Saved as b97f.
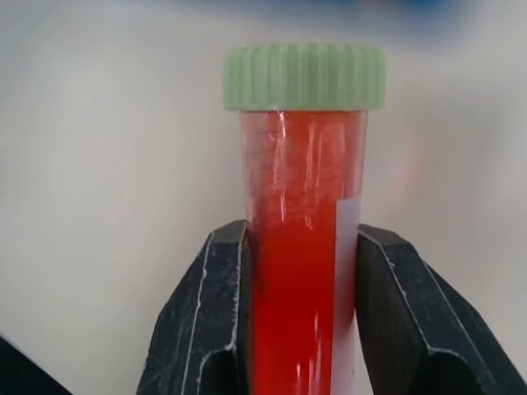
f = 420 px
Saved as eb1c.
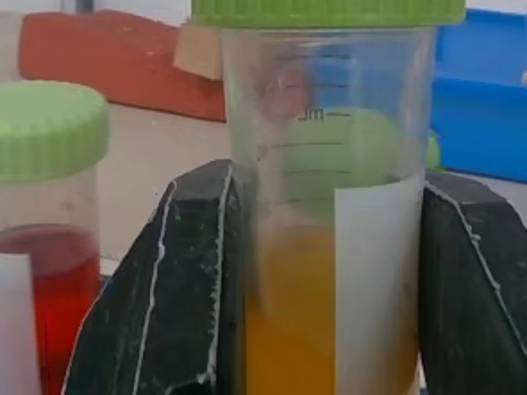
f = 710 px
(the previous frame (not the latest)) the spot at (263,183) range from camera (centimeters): 8.4
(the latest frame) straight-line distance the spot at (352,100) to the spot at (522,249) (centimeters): 2.3
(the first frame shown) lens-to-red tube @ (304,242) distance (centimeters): 8.4
